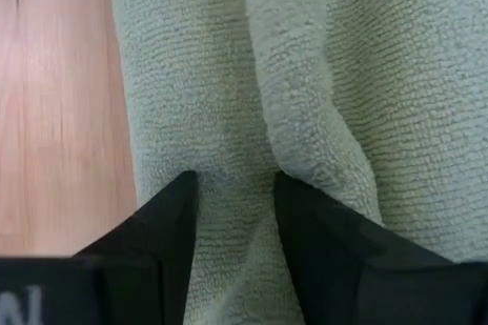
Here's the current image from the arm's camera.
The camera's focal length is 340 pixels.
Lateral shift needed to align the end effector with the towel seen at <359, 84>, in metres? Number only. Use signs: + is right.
+0.034
